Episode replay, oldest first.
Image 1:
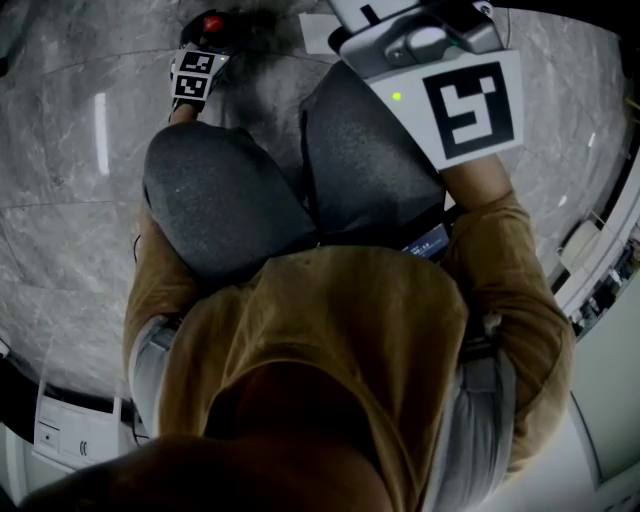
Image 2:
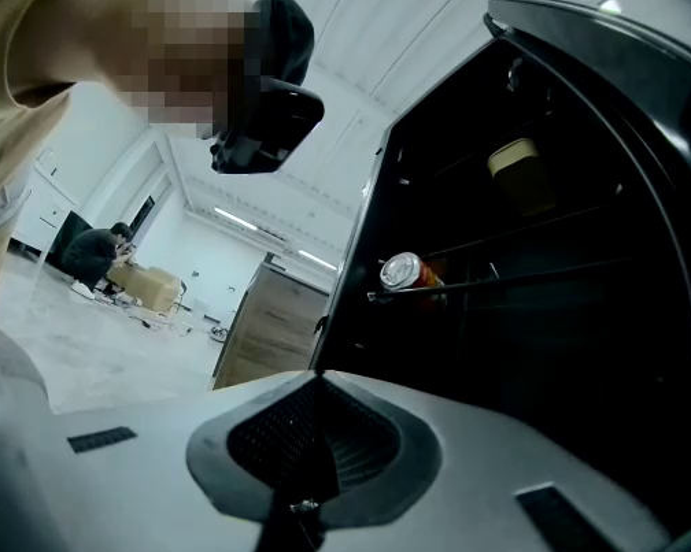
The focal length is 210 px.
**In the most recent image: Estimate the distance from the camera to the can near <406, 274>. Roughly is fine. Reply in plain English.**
That's 26 cm.

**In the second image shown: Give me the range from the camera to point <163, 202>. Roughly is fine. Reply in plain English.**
I'd estimate 198 cm.

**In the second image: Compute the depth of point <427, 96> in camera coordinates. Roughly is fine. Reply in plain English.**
It's about 34 cm away.

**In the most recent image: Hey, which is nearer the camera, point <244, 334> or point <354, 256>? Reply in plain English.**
Pretty sure it's point <354, 256>.

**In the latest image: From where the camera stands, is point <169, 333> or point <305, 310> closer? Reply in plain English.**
Point <305, 310>.

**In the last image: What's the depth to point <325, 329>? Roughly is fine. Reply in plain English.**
28 cm, roughly.

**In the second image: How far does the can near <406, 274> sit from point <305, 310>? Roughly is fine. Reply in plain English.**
The distance is about 65 cm.

